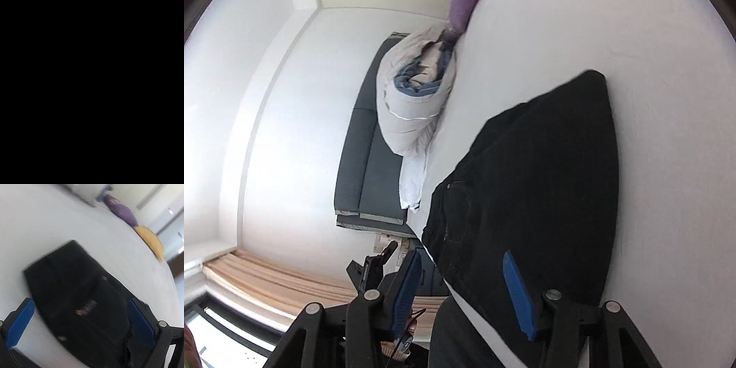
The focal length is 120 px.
<question>I need the depth offset of the yellow cushion at (151, 239) relative to the spot at pixel (47, 320), please. Roughly is fine. Don't use digits.</question>
<answer>eighty-five centimetres</answer>
<question>How far away does the purple cushion at (121, 209) sit from the point where this was shot? Roughly is fine. Don't use digits.</question>
<answer>ninety-four centimetres</answer>
<question>Figure out whether the spot at pixel (5, 259) or the spot at pixel (25, 338) is nearer the camera.</question>
<answer>the spot at pixel (25, 338)</answer>
<question>Which one is deeper in the image, the spot at pixel (62, 241) or the spot at pixel (46, 325)?</question>
<answer>the spot at pixel (62, 241)</answer>
<question>How far away from the viewer does the spot at pixel (30, 282) sit? Roughly is fine. Don't use digits.</question>
<answer>nineteen centimetres</answer>
<question>Need depth of the spot at pixel (23, 249) from the camera. Roughly is fine. Don't use digits.</question>
<answer>twenty-three centimetres</answer>
<question>The yellow cushion at (151, 239) from the purple cushion at (121, 209), distance? Roughly is fine. Don't use digits.</question>
<answer>forty-two centimetres</answer>
